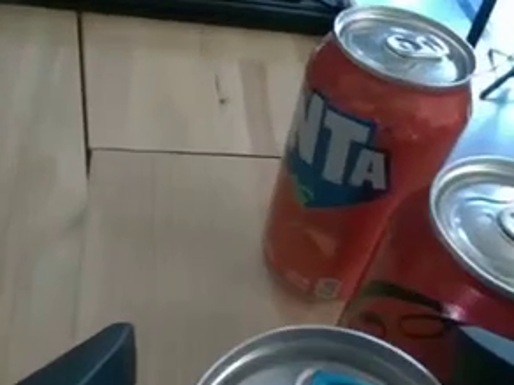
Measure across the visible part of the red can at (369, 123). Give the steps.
Actual size: about 12.5 cm
Opposite edges: (282, 277), (429, 19)
Size in pixels = sqrt((429 - 282)^2 + (277 - 19)^2) = 297 px
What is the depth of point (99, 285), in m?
0.27
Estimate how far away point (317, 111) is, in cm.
21.0
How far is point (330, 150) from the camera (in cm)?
21.3
